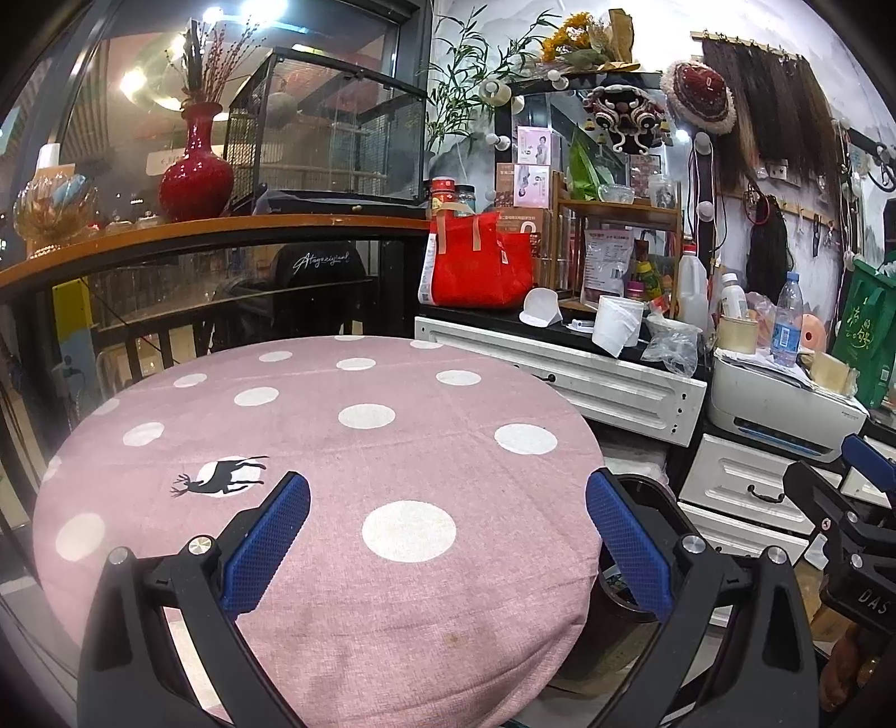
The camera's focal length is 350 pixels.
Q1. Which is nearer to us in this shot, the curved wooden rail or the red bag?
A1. the curved wooden rail

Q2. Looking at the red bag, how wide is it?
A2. 304 mm

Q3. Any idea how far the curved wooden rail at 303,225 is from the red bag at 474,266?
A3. 446 mm

